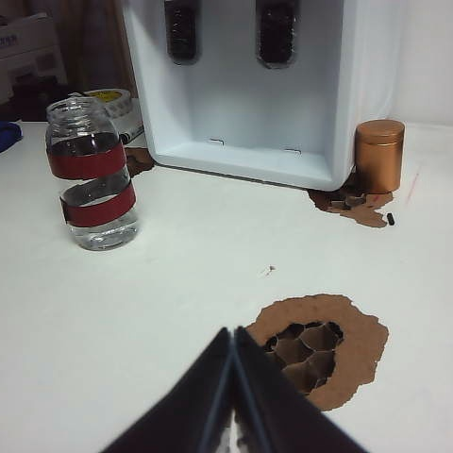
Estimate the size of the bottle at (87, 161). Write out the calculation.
Physical span ≈ 13.5 cm
Endpoints: (70, 98), (111, 248)
Span in the image = √((111 − 70)² + (248 − 98)²) = 156 px
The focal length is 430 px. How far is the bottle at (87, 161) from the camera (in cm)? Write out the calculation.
Depth = focal length × physical span / span in the image = 430 × 13.5 / 156 = 37.2 cm
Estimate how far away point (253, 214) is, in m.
0.44
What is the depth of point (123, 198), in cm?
38.7
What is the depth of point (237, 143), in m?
0.54
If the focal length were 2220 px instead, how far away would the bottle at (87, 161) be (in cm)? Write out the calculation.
Depth = focal length × physical span / span in the image = 2220 × 13.5 / 156 = 192.1 cm
